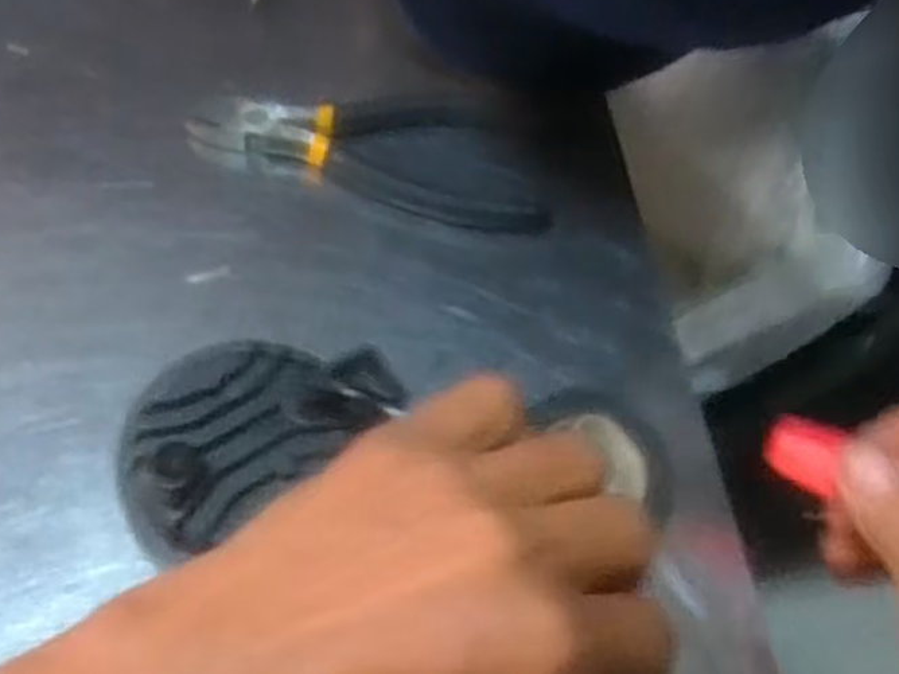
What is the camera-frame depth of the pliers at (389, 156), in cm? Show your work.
Opposite edges: (189, 118), (551, 212)
Physical size across the view ≈ 15.5 cm
Apparent size = √((551 - 189)² + (212 - 118)²) = 374 px
Focal length ≈ 960 px
Depth = focal length × physical size / apparent size = 960 × 15.5 / 374 = 39.8 cm
